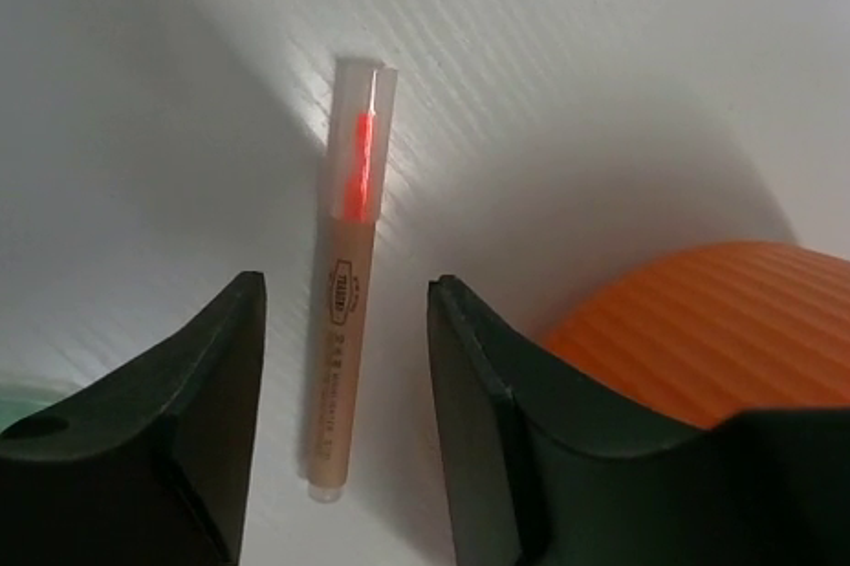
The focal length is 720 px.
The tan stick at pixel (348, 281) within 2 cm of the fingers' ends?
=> No.
